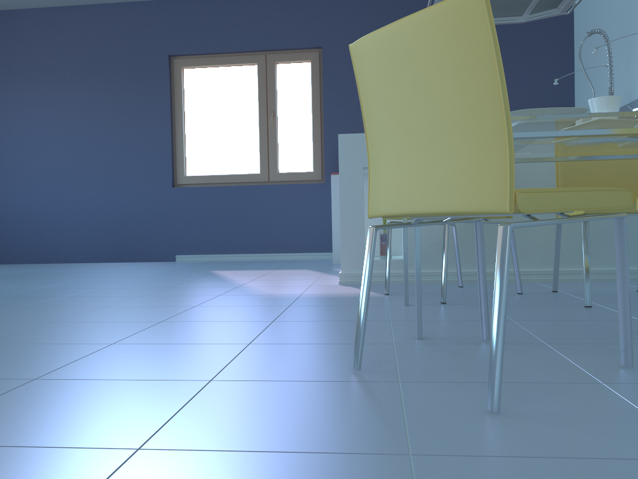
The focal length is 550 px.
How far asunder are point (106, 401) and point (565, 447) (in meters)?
0.78

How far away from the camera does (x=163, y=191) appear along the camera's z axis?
17.4 feet

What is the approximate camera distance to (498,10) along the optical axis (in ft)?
10.7

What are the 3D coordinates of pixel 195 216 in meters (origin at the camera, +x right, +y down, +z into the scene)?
(-1.18, -0.22, 5.29)

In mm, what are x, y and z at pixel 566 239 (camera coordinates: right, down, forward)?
(1266, -2, 2832)

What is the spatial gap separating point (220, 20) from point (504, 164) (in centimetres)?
486

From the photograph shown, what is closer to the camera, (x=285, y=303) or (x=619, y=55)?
(x=285, y=303)

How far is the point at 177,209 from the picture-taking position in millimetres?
5305

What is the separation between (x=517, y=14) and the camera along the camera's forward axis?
11.0 ft

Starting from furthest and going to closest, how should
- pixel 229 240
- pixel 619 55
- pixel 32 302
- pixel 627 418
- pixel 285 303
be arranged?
pixel 229 240
pixel 619 55
pixel 32 302
pixel 285 303
pixel 627 418

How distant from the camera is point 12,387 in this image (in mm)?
1133

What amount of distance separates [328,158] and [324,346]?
3.84 m

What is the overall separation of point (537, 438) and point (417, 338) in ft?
2.32

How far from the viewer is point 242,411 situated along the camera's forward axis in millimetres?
952

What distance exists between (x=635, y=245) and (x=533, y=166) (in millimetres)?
647

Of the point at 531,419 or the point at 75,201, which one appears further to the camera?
the point at 75,201

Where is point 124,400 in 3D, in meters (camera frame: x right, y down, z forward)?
(-0.36, 0.30, 1.03)

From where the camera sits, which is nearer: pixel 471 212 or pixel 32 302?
pixel 471 212

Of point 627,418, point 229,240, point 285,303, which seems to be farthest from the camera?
point 229,240

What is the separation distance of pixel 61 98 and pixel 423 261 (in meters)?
4.22

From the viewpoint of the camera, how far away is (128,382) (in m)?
1.15

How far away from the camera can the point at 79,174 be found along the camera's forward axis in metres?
5.40

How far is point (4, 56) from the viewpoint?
17.8 feet
